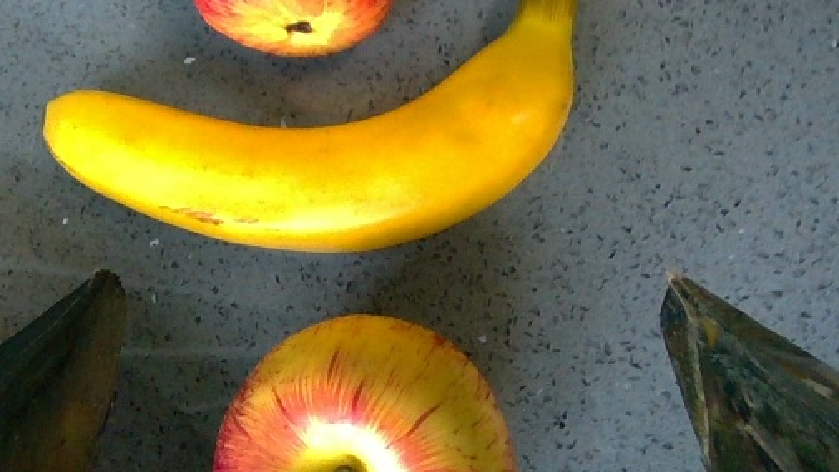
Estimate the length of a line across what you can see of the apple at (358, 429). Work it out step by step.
Actual size ≈ 6.7 cm
Edge pixels: (220, 429), (507, 429)
Apparent size = 507 - 220 = 287 px
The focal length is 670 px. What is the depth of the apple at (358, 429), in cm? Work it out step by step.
Distance from the camera = focal length · actual size / apparent size = 670 · 6.7 / 287 = 15.6 cm
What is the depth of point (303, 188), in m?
0.191
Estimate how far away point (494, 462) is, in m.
0.144
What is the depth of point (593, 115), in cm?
21.1
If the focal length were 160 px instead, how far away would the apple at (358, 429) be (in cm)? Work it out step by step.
Distance from the camera = focal length · actual size / apparent size = 160 · 6.7 / 287 = 3.7 cm
